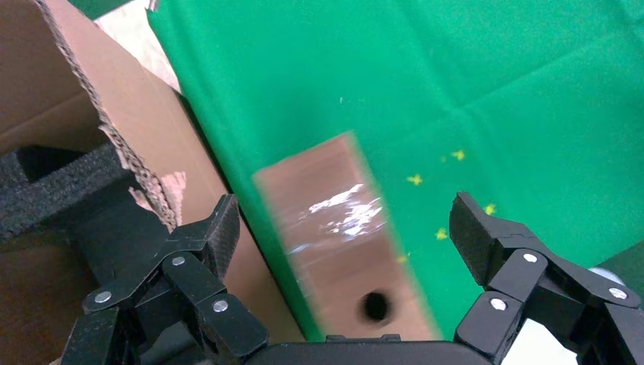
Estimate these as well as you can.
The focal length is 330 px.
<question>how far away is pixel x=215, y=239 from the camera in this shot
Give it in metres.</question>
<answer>About 0.126 metres.</answer>
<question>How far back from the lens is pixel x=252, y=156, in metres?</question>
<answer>About 0.385 metres.</answer>
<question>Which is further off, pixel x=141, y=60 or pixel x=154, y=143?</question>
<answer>Pixel x=141, y=60.</answer>
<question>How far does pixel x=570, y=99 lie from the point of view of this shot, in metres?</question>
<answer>About 0.413 metres.</answer>
